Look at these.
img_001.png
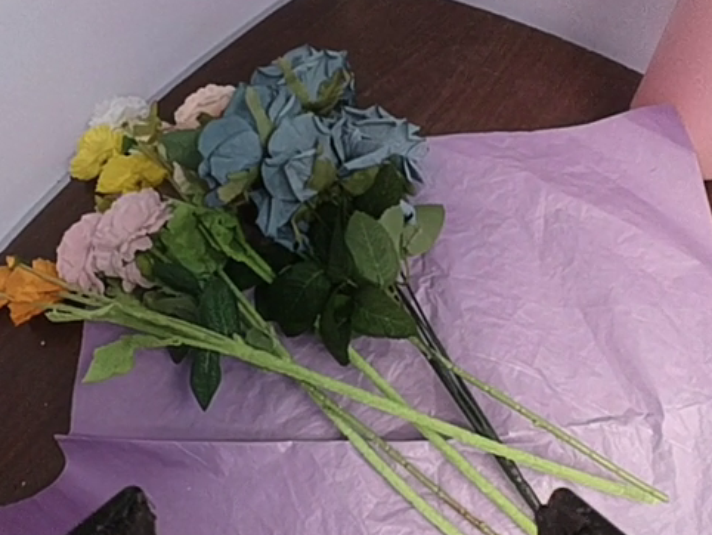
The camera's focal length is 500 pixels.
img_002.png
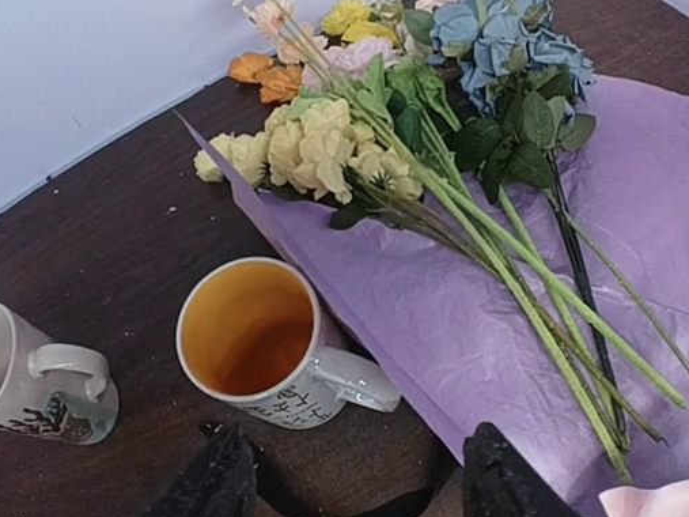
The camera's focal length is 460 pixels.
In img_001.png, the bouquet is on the left.
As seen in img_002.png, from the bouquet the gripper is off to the left.
